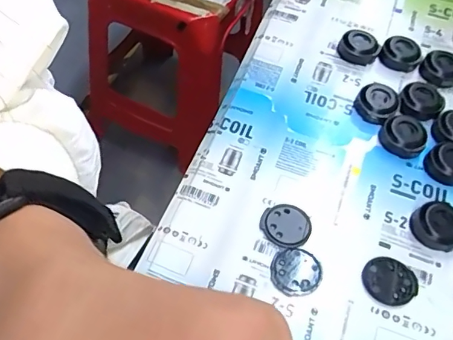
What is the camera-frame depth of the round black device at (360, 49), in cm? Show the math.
Edges: (336, 47), (380, 47)
Physical size across the view ≈ 3.4 cm
Size in pixels = 380 - 336 = 44 px
Focal length ≈ 470 px
Distance from the camera = focal length * physical size / size in pixels = 470 * 3.4 / 44 = 36.3 cm
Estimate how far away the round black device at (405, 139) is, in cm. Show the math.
Edges: (378, 136), (427, 136)
Physical size across the view ≈ 3.4 cm
Size in pixels = 427 - 378 = 49 px
Distance from the camera = focal length * physical size / size in pixels = 470 * 3.4 / 49 = 32.6 cm
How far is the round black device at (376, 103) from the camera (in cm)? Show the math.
Edges: (361, 118), (392, 88)
Physical size across the view ≈ 3.1 cm
Size in pixels = sqrt((392 - 361)^2 + (118 - 88)^2) = 43 px
Distance from the camera = focal length * physical size / size in pixels = 470 * 3.1 / 43 = 33.9 cm
